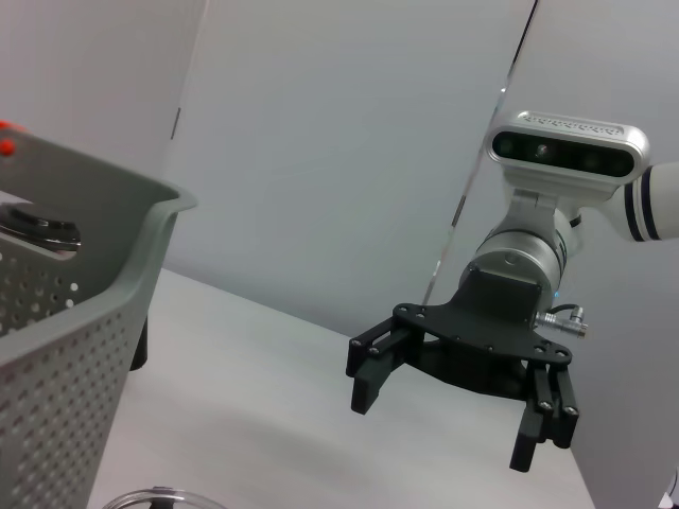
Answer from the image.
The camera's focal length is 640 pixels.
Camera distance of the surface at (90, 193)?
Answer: 0.363 m
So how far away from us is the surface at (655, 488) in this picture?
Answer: 0.878 m
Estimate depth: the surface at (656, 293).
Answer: 0.835 m
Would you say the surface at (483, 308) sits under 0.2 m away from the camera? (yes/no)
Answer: No
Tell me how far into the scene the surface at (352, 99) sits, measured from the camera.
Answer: 0.842 m
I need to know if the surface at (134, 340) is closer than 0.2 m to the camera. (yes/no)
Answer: No
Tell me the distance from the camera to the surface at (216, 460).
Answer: 0.458 m
